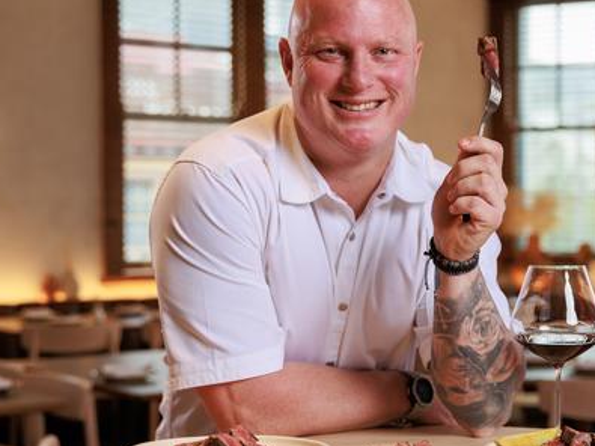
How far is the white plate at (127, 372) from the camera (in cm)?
518.8
